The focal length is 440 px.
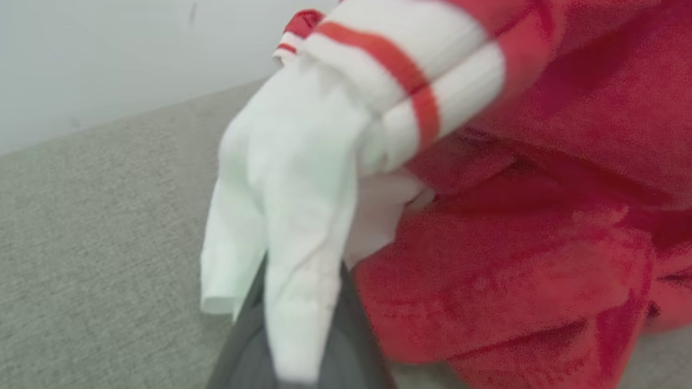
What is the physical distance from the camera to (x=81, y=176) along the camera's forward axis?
16.9 cm

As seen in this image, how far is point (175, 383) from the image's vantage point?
10.4cm

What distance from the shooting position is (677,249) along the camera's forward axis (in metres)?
0.131

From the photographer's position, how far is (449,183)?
120 mm

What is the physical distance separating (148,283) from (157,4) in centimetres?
29.8

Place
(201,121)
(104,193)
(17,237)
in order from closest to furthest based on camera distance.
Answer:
(17,237) → (104,193) → (201,121)

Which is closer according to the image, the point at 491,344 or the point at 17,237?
the point at 491,344

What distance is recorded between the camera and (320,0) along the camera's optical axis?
0.436m

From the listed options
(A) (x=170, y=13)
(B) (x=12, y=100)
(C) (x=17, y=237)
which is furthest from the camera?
(A) (x=170, y=13)

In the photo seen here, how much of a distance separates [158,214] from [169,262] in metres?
0.026

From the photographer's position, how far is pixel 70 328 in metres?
0.112

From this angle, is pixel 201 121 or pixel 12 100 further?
pixel 12 100

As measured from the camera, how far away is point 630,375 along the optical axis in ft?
0.407

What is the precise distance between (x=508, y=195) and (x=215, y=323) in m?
0.089

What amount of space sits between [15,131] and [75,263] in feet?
0.884

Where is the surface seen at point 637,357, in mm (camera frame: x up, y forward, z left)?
(-47, 129, -85)

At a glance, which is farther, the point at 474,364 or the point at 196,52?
the point at 196,52

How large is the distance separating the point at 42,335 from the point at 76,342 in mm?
11

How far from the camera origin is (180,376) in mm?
105

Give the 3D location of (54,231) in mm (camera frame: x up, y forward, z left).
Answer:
(-13, 142, 105)

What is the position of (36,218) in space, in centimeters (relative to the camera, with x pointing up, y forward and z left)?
(-0.8, 14.6, 11.5)

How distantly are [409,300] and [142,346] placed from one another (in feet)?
0.245

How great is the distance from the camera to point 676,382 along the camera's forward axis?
124mm
